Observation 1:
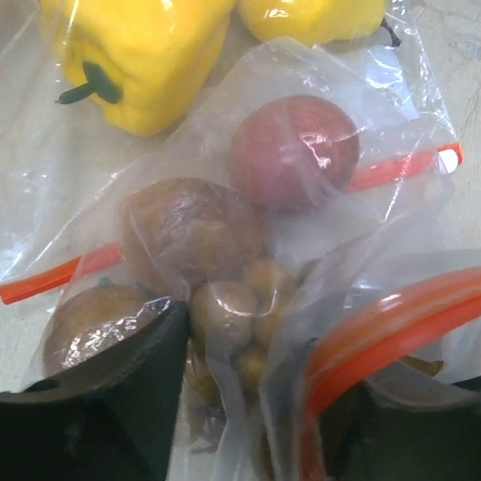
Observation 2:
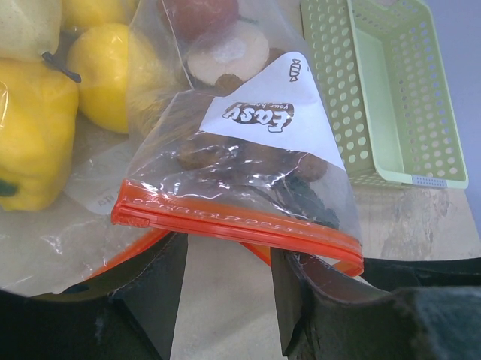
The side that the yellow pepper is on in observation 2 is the left.
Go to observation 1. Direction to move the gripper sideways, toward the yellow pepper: right.
